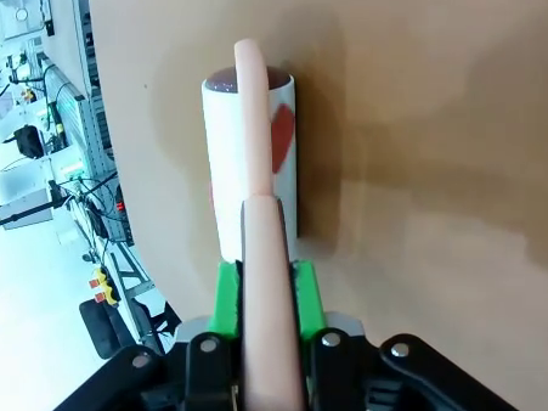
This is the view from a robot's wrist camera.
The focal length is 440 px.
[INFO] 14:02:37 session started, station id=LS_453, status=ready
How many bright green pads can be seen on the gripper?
Two
For the spot seen at 283,133 and the surface at 193,376, whose distance to the camera is larger?
the spot seen at 283,133
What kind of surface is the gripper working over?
It is working over a plain, smooth tan surface with soft shadows on it.
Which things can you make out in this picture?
A white cylinder with a red mark, a long pinkish-beige rod-like object, a black gripper with green pads, and some cluttered equipment in the background.
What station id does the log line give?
LS_453
From where this photo was taken, how far away is the surface at 508,217? (Unit: centimeters)
13.7 centimeters
What is the depth value of the surface at 84,217? (Unit: centimeters)
191.2 centimeters
